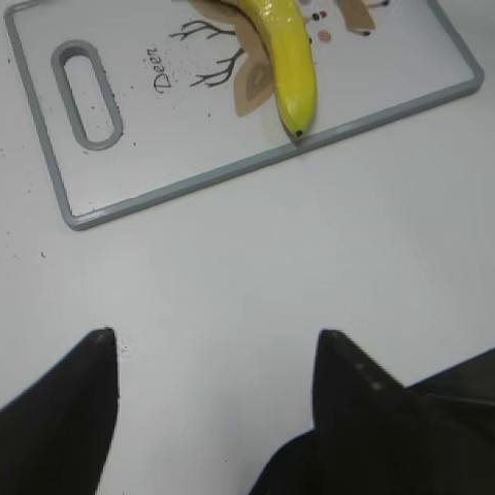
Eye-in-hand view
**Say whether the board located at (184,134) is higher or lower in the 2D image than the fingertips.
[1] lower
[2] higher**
[2]

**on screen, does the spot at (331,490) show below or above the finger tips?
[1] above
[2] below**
[2]

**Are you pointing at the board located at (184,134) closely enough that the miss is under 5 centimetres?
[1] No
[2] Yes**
[2]

